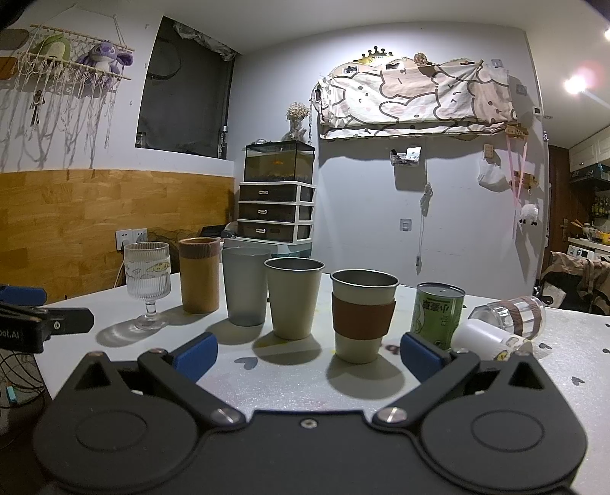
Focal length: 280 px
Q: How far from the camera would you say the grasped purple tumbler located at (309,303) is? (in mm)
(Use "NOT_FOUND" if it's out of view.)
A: NOT_FOUND
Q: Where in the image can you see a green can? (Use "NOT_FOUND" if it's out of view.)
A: (439,313)
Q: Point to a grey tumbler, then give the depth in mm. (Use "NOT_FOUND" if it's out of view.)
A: (244,286), 407 mm
